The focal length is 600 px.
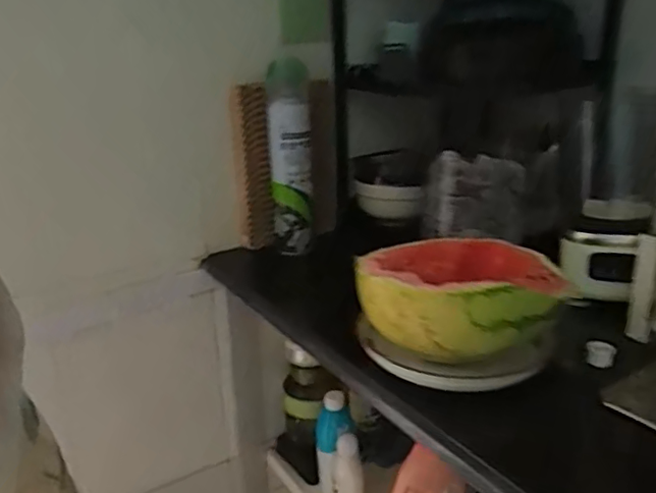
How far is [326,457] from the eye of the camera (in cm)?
98.2

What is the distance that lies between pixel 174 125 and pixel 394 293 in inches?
29.36

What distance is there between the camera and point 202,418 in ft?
3.57

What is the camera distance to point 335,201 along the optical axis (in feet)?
3.51

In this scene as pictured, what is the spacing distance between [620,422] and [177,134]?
0.87 metres

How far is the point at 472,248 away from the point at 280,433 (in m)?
0.67

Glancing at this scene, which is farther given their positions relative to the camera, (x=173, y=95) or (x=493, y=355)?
(x=173, y=95)

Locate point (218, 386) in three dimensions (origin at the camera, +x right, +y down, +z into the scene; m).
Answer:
(-0.200, 0.256, 1.090)

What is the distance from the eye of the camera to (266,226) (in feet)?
3.23

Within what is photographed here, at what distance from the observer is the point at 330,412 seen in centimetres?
98.3

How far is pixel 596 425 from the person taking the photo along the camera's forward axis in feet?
1.78

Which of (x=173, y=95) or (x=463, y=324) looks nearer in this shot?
(x=463, y=324)

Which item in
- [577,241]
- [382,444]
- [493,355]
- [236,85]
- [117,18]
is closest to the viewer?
[493,355]

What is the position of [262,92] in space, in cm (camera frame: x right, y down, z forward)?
(-10.7, -25.2, 97.4)

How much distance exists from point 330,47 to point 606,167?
0.51 m

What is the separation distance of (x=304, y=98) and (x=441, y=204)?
0.28 meters

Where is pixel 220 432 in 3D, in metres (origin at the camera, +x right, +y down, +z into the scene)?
(-0.200, 0.346, 1.109)

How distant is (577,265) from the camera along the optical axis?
75.2 centimetres

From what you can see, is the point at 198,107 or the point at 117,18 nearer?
the point at 198,107

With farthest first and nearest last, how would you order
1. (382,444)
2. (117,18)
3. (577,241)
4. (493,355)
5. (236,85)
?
1. (117,18)
2. (382,444)
3. (236,85)
4. (577,241)
5. (493,355)

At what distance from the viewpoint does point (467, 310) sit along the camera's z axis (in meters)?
0.50

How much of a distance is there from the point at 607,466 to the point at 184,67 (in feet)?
3.22

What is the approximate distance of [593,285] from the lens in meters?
0.74
